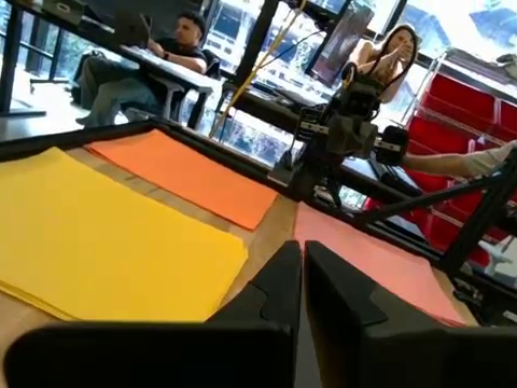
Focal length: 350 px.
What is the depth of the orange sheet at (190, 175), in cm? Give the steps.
True span ≈ 31.6 cm
Edge pixels: (120, 139), (264, 213)
Span in pixels = √((264 − 120)² + (213 − 139)²) = 162 px
Distance = focal length × true span ÷ span in pixels = 350 × 31.6 ÷ 162 = 68.3 cm
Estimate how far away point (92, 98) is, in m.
2.537
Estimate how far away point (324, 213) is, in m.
0.773
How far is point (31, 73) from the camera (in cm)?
321.4
